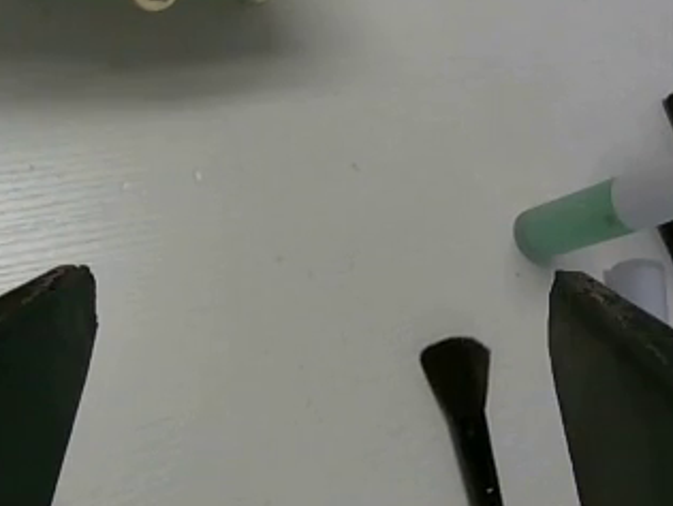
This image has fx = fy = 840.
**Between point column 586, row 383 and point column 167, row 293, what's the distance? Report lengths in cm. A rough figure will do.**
I get 26 centimeters.

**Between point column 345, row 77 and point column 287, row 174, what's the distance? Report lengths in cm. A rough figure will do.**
I get 7 centimeters.

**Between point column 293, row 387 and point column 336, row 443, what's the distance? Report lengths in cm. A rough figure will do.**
I get 3 centimeters.

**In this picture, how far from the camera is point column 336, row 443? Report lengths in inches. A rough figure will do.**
Estimated at 15 inches.

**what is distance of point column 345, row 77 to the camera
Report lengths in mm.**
446 millimeters from the camera.

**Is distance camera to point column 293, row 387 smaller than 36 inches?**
yes

